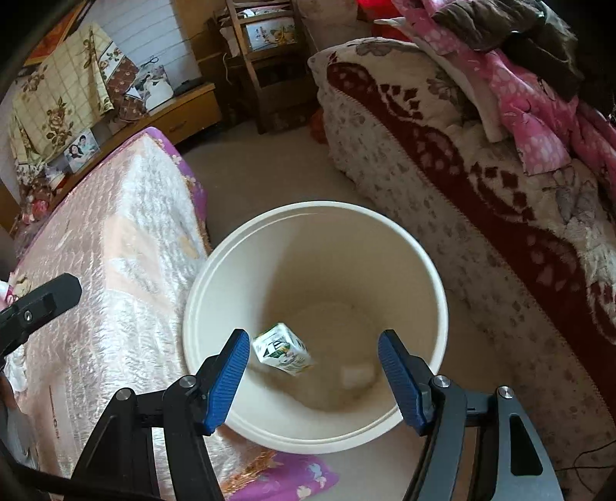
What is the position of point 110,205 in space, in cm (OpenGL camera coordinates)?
(-29.5, 9.9, -24.9)

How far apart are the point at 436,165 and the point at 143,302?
1.492ft

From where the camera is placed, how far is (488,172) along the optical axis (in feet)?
0.834

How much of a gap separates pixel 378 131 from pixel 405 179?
0.126 meters

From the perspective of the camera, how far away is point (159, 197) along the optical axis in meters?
0.373

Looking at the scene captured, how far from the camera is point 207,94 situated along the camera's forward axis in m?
0.957

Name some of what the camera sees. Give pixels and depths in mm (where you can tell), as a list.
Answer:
- white foam block (358, 374)
- milk carton (283, 348)
- cream bin (431, 269): 212 mm

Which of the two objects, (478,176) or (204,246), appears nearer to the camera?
(478,176)

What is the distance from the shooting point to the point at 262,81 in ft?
3.091

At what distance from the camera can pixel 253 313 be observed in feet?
1.192

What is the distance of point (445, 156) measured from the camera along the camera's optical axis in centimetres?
30.4

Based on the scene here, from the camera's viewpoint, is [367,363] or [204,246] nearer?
[367,363]

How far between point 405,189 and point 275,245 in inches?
13.82

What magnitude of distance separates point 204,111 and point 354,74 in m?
1.086

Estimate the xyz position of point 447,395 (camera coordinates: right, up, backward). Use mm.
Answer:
(47, -42, -63)

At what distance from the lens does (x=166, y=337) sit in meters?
0.211

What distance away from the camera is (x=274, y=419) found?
0.229 meters

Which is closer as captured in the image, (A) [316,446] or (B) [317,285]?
(A) [316,446]
